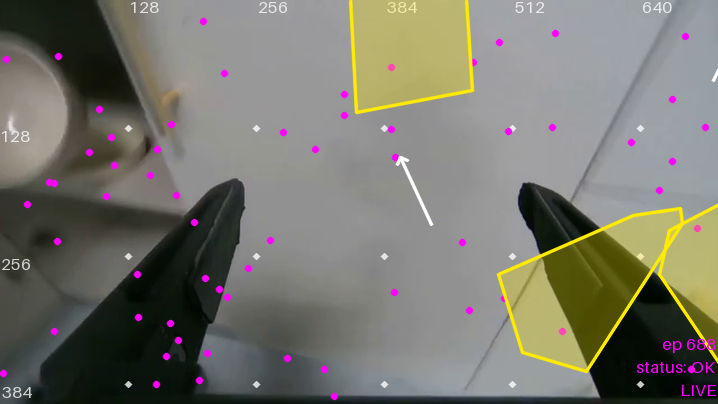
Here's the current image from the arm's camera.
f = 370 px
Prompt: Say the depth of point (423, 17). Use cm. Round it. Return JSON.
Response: {"answer_cm": 24}

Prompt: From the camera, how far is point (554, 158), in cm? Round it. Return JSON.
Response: {"answer_cm": 30}

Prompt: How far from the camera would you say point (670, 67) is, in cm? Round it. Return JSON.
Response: {"answer_cm": 24}

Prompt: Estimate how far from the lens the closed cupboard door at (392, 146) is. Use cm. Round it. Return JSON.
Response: {"answer_cm": 32}

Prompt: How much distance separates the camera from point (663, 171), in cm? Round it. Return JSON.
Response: {"answer_cm": 29}

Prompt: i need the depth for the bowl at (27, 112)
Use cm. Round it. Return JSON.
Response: {"answer_cm": 37}

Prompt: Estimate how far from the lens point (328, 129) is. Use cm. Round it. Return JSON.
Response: {"answer_cm": 32}

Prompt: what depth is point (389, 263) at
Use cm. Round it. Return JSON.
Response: {"answer_cm": 42}

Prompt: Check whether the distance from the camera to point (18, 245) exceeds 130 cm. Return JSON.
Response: {"answer": false}

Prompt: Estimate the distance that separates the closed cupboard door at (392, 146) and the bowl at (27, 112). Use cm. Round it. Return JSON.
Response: {"answer_cm": 37}

